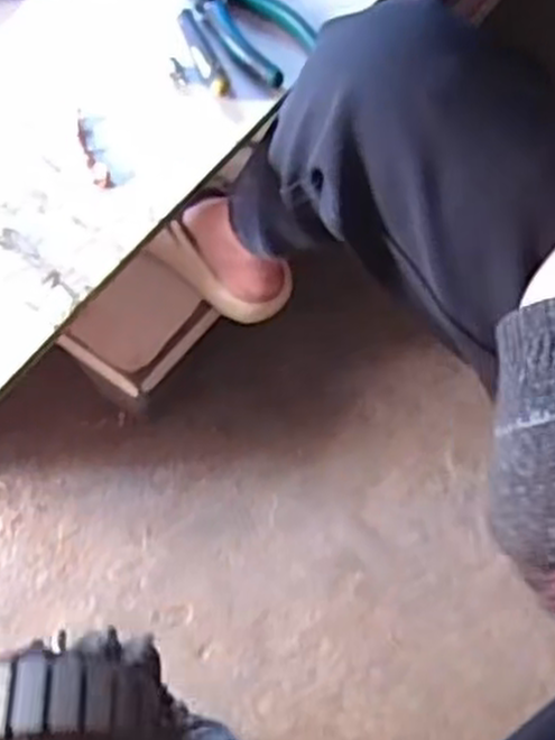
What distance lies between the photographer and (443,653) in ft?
2.928

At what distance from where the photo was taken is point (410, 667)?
0.886 m

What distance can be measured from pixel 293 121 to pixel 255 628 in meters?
0.533

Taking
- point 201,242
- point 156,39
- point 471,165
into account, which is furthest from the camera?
point 201,242

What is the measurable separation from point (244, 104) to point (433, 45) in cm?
17.8

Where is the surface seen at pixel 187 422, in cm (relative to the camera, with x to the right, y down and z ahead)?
(-9.7, 5.4, 98.6)

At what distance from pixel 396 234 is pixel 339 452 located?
511mm

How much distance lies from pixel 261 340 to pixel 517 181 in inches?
23.22

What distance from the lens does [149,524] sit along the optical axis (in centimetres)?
92.8

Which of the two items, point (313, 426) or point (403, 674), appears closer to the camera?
point (403, 674)

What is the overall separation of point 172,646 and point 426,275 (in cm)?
53.2

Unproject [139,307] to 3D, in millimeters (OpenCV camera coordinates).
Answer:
(-140, -64, 910)

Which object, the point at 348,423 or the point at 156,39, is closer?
the point at 156,39

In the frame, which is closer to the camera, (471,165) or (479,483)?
(471,165)

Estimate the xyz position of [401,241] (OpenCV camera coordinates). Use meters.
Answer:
(0.068, -0.071, 0.487)

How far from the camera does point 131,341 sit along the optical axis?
0.897 m

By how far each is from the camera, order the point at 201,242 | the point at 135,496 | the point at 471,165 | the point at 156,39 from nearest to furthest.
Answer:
the point at 471,165
the point at 156,39
the point at 201,242
the point at 135,496

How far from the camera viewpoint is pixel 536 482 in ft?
1.071

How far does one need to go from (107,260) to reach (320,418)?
48.2cm

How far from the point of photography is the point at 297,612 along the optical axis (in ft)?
2.966

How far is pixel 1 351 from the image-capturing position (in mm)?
529

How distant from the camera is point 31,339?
0.530 m

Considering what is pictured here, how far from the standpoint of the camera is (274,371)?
1.020m
